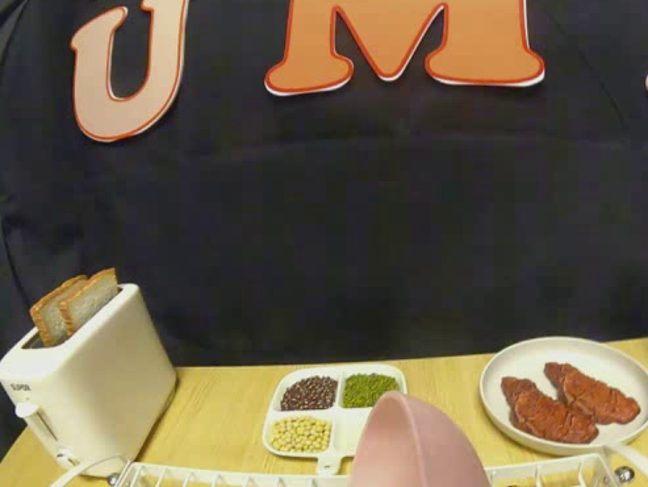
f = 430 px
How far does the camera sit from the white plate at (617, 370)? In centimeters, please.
It's about 37.5cm away.

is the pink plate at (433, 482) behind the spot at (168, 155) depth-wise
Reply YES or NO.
NO.

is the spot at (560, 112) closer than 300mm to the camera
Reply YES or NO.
NO.

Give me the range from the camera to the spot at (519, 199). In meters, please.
The camera is 0.508m from the spot at (519, 199).

